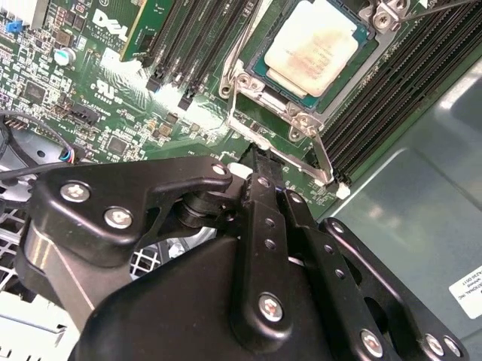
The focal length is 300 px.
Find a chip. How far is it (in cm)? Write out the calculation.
Location: (34, 93)
Opposite edges: (25, 90), (43, 96)
Size in pixels = √((43 − 25)² + (96 − 90)²) = 19 px
Actual size ≈ 1.1 cm
Depth = focal length × actual size ÷ size in pixels = 300 × 1.1 ÷ 19 = 17.4 cm
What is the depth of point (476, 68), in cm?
18.2
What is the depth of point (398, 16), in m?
0.17
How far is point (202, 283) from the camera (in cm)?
6.8
